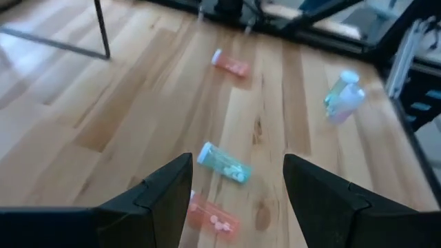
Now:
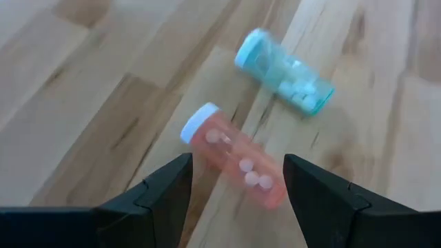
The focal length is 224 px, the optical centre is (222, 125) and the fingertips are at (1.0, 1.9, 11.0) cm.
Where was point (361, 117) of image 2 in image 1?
[268, 179]
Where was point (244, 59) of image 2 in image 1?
[203, 158]
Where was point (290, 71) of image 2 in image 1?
[227, 161]
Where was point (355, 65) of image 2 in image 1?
[260, 149]
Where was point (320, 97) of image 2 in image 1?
[245, 173]
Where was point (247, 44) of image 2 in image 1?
[203, 151]
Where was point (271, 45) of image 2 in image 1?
[215, 149]
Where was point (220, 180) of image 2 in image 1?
[201, 232]
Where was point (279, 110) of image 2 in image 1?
[225, 184]
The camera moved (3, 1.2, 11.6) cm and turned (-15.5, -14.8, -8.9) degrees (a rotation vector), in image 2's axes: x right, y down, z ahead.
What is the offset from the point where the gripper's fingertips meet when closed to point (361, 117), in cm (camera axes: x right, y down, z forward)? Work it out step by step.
In image 1: (268, 179)
Lens distortion: small
Without the rotation = (268, 179) rotated by (15.5, 14.8, 8.9) degrees = (326, 131)
Parallax in x = 326 - 361 = -35 px
Pixels from centre = 326 - 222 = 104 px
Depth = (focal length * move right - pixels from centre * move ahead) / parallax = (224 * 3 - 104 * 11.6) / (-35) = (672 - 1206.4) / (-35) = -534.4 / (-35) = 15.3 cm
Right of the camera: about 9.6 cm
Down from the camera: about -0.6 cm
Offset = (right, down, depth) - fingertips = (9.6, -0.6, 15.3) - (1.0, 1.9, 11.0) = (8.6, -2.5, 4.3) cm
If I closed now, would that point be between the fingertips? no
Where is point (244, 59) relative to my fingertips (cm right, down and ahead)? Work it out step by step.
In image 1: (203, 158)
Lens distortion: small
Without the rotation = (203, 158) rotated by (15.5, 14.8, 8.9) degrees = (261, 98)
Parallax in y = 98 - 59 = 39 px
Pixels from centre = 98 - 125 = -27 px
Depth = (focal length * move down - pixels from centre * move ahead) / parallax = (224 * 1.2 - (-27) * 11.6) / 39 = (268.8 - (-313.2)) / 39 = 582 / 39 = 14.9 cm
Right of the camera = (x - centre x) * depth / focal length = (244 - 222) * 14.9 / 224 = 1.5 cm
Down from the camera = (y - centre y) * depth / focal length = (59 - 125) * 14.9 / 224 = -4.4 cm
Offset = (right, down, depth) - fingertips = (1.5, -4.4, 14.9) - (1.0, 1.9, 11.0) = (0.5, -6.3, 3.9) cm
If I closed now, would that point be between the fingertips? no
